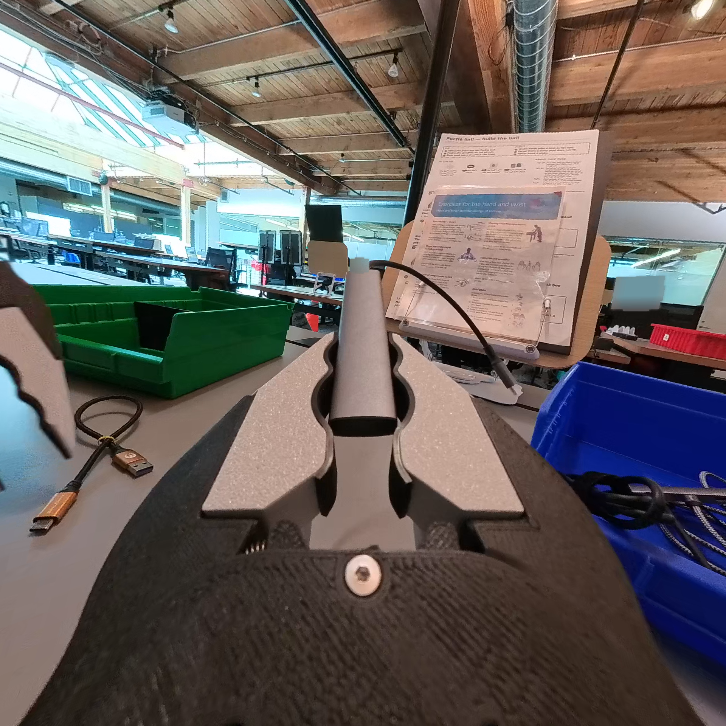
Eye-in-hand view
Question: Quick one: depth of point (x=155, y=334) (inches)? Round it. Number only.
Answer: 19

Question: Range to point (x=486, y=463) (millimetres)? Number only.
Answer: 73

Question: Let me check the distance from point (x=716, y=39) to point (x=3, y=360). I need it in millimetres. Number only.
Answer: 5240

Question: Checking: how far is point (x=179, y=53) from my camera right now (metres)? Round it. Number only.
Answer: 4.11

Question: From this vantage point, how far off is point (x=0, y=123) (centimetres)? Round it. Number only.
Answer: 412

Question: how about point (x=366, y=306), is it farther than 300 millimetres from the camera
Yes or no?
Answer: no

